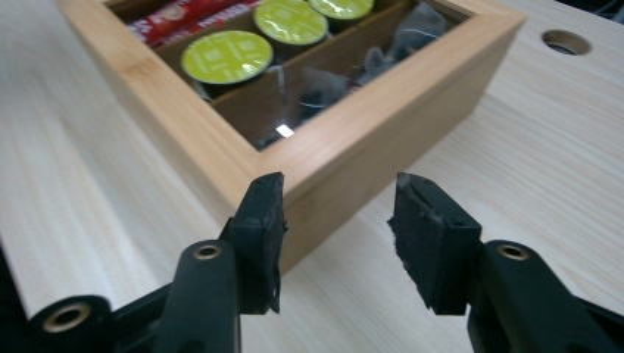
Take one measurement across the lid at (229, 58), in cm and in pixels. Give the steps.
Real size ≈ 5.4 cm
Edges: (183, 58), (271, 58)
Apparent size = 271 - 183 = 88 px
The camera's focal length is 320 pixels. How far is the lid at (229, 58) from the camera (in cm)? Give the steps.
Distance = focal length * real size / apparent size = 320 * 5.4 / 88 = 19.6 cm
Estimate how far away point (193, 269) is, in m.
0.06
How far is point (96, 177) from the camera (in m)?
0.24
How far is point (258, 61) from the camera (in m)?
0.19
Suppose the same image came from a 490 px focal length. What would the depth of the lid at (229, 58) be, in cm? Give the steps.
Distance = focal length * real size / apparent size = 490 * 5.4 / 88 = 30.1 cm
